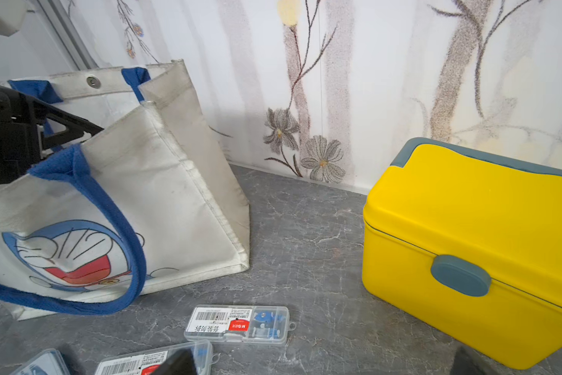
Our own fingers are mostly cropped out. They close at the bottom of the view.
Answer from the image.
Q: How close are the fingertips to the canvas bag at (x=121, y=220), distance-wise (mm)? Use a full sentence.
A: The canvas bag is located 241 mm from the end effector's fingertips.
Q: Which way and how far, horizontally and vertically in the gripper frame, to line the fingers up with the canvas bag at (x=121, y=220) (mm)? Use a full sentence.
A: To center the canvas bag at (x=121, y=220) on the tool axis, the gripper moves 187 mm to the left and 20 mm down.
